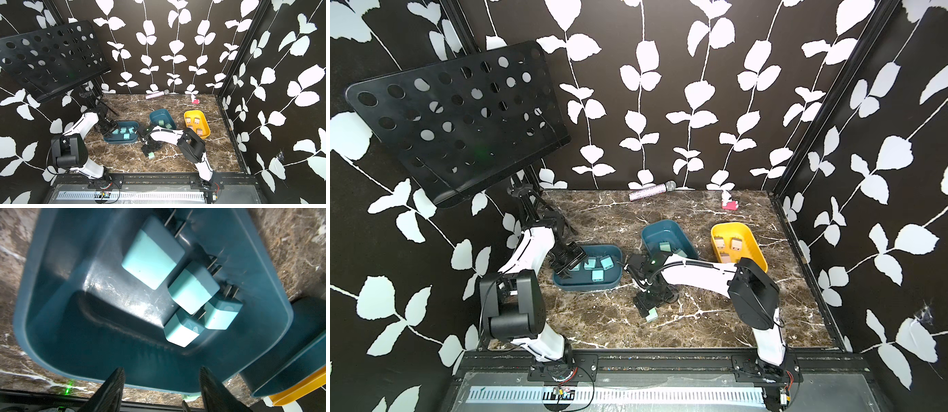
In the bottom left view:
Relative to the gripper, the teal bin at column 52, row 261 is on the left.
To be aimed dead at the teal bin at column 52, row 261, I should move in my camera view up.
